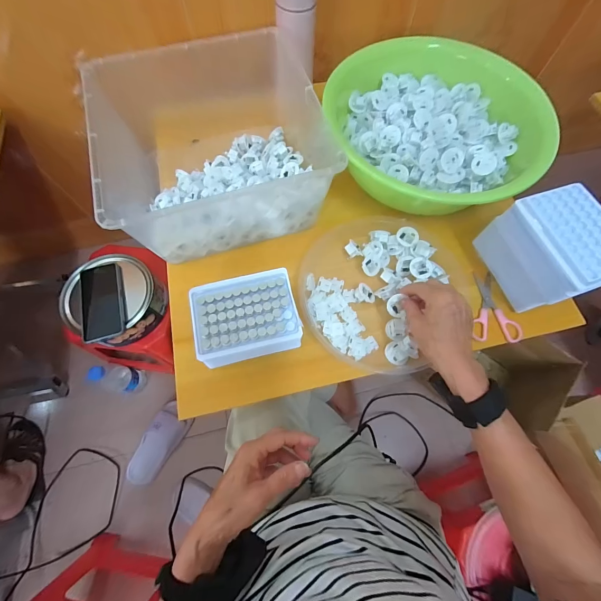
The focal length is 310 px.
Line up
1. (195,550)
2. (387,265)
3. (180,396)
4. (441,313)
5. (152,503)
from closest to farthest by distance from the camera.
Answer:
1. (195,550)
2. (441,313)
3. (180,396)
4. (387,265)
5. (152,503)

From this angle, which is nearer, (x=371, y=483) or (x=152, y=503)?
(x=371, y=483)

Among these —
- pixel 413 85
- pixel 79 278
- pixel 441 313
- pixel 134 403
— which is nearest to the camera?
pixel 441 313

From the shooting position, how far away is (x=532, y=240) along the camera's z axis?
0.373m

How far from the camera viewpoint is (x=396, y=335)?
1.414 feet

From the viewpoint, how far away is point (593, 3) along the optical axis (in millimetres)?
690

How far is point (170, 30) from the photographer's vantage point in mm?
580

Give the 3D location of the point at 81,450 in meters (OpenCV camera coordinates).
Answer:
(-0.597, 0.408, 0.830)

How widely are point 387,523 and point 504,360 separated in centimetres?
70.9

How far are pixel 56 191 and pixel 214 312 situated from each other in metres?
0.825

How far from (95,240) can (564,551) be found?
128.1cm

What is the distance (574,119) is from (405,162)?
908 mm

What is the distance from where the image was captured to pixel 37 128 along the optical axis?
748 mm

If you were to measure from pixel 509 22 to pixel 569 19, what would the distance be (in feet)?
0.552

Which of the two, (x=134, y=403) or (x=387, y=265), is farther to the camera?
(x=134, y=403)

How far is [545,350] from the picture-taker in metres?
0.731

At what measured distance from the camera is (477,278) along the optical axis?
47.2cm

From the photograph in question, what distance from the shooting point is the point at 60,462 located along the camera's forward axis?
809mm

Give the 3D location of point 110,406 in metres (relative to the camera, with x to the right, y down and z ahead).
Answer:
(-0.544, 0.304, 0.871)

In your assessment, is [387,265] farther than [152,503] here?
No

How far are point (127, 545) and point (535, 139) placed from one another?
1.182 metres

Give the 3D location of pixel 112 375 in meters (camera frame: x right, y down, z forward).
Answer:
(-0.509, 0.204, 0.825)

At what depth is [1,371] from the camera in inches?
32.77
